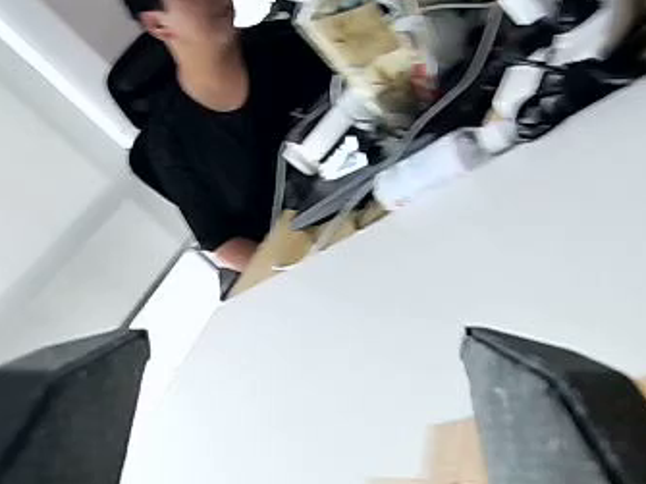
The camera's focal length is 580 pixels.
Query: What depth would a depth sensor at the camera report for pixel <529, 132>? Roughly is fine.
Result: 46 cm
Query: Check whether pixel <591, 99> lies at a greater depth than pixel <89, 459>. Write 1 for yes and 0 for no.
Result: 1
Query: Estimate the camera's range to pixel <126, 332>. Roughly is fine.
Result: 10 cm
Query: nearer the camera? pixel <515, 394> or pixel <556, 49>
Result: pixel <515, 394>
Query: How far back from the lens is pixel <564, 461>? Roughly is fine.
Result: 7 cm
